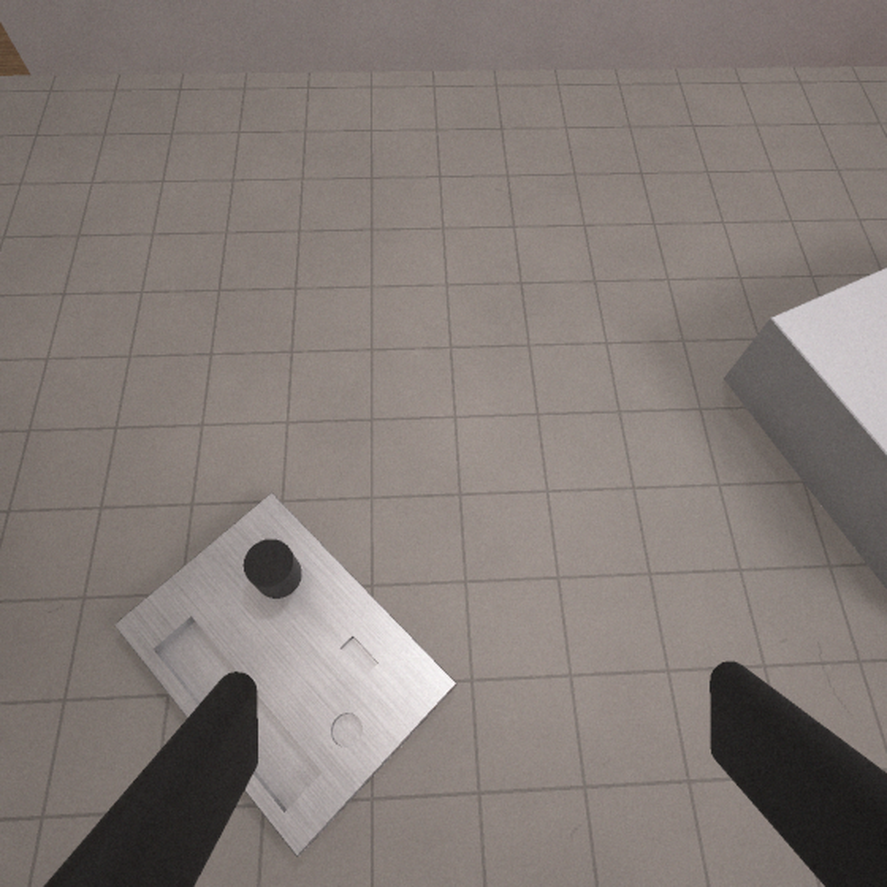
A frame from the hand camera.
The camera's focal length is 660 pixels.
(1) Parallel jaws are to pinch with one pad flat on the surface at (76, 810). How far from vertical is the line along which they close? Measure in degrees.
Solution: 0
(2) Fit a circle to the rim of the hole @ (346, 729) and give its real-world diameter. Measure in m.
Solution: 0.01
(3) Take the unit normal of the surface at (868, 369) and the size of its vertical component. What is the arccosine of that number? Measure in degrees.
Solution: 0
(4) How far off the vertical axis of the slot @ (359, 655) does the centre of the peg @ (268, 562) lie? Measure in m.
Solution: 0.04
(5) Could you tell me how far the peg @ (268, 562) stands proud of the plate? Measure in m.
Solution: 0.02
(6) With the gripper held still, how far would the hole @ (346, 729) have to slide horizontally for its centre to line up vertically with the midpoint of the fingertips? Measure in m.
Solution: 0.04
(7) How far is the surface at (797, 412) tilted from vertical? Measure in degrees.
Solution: 0
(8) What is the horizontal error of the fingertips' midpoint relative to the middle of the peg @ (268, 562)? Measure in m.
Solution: 0.09
